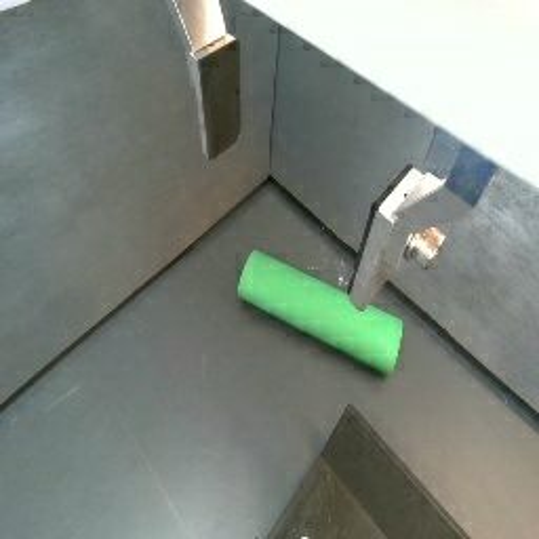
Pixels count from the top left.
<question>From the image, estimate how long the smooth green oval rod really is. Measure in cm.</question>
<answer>14.9 centimeters.</answer>
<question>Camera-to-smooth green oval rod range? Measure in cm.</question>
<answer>28.6 centimeters.</answer>
